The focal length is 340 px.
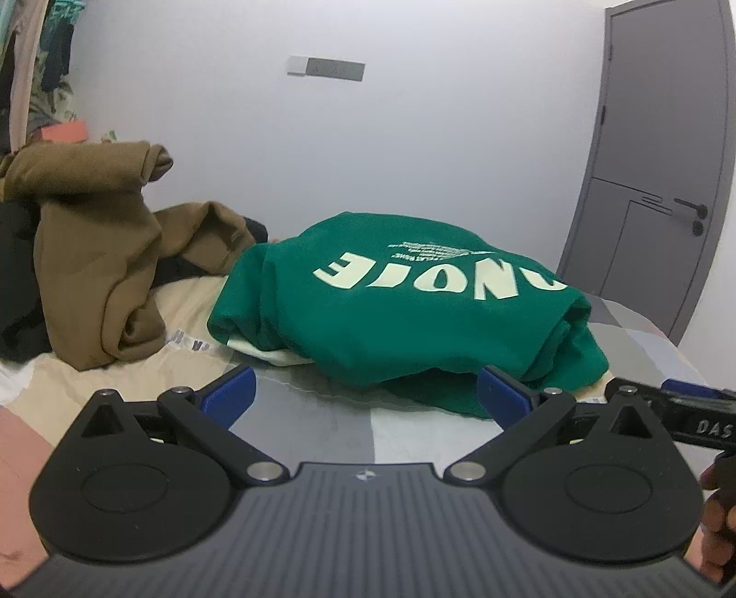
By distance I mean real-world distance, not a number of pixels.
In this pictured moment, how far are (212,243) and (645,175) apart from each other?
1.691m

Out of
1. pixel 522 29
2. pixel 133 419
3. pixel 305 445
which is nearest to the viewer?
pixel 133 419

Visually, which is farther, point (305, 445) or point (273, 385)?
point (273, 385)

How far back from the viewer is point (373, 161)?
1.540 metres

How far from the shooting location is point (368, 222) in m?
0.672

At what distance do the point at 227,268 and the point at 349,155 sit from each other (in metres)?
1.129

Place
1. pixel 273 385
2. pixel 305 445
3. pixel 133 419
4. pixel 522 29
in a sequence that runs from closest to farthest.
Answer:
pixel 133 419 → pixel 305 445 → pixel 273 385 → pixel 522 29

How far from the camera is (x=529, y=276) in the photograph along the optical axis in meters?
0.480

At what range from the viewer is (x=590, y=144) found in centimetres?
154.2

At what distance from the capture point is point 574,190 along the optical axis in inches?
64.72

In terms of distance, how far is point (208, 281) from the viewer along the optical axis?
56.2 centimetres

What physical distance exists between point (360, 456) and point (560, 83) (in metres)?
2.006

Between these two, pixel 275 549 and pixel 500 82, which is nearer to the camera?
pixel 275 549

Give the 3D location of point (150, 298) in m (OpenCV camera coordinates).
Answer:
(-0.313, 0.001, 0.425)

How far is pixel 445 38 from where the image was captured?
129.3cm

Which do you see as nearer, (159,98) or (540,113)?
(159,98)

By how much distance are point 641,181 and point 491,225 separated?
2.758ft

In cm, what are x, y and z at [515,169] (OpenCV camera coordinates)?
(75.6, -66.3, 158.8)

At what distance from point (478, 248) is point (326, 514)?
0.641 m

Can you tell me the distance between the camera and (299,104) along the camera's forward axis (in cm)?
139.2

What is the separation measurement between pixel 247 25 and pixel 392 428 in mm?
1757

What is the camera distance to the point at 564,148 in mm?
1545

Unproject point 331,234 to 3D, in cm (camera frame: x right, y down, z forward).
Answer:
(-6.7, -11.5, 61.7)
